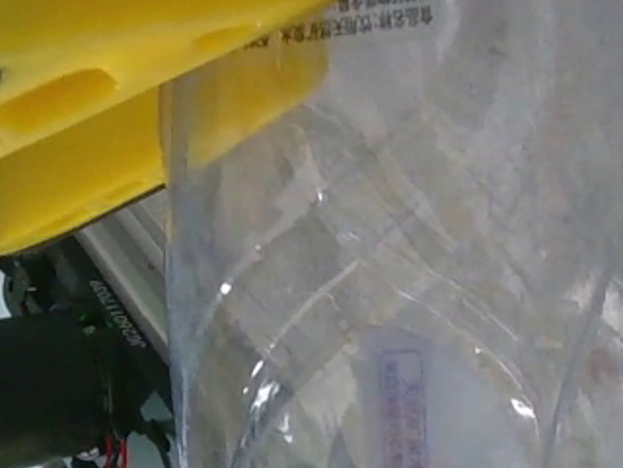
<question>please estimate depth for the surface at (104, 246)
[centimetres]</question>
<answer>Estimated at 33.4 centimetres.</answer>
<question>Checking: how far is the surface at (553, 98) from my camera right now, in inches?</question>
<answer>It's about 6.2 inches away.</answer>
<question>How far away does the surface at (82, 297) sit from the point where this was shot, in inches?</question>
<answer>It's 13.1 inches away.</answer>
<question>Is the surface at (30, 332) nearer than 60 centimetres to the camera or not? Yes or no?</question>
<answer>yes</answer>
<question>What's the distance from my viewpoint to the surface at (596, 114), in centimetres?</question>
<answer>Close to 15.7 centimetres.</answer>
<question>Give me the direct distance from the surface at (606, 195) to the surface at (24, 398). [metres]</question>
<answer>Estimated: 0.224 metres.</answer>
